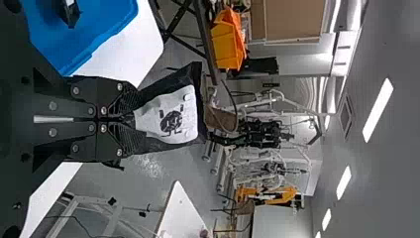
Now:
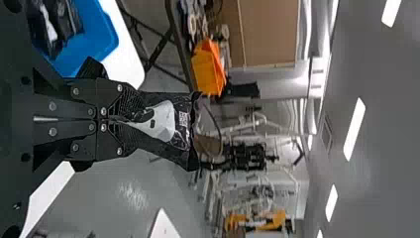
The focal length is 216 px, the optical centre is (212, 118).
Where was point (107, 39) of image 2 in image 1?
[126, 7]
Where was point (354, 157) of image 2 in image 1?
[373, 139]
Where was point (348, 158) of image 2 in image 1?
[366, 139]
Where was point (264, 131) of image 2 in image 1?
[281, 108]
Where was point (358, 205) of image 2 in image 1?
[371, 187]
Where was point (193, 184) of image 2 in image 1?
[207, 157]
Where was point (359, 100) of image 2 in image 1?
[386, 81]
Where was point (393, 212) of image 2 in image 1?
[409, 197]
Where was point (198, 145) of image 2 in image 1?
[213, 119]
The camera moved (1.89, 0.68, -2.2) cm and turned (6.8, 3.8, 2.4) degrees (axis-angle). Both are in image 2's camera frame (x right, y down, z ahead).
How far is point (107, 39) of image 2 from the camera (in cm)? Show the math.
Same point in image 1: (126, 7)
Lens distortion: small
With the camera's turn undone = (126, 7) rotated by (-6.8, -3.8, -2.4) degrees = (110, 39)
Shift in x = 110 - 107 = 3 px, too small to triangulate
Depth ≈ 52.8 cm
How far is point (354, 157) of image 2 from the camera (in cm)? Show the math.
Same point in image 1: (373, 139)
Lens distortion: small
With the camera's turn undone = (373, 139) rotated by (-6.8, -3.8, -2.4) degrees = (355, 157)
Shift in x = 355 - 354 = 1 px, too small to triangulate
Depth ≈ 368.4 cm
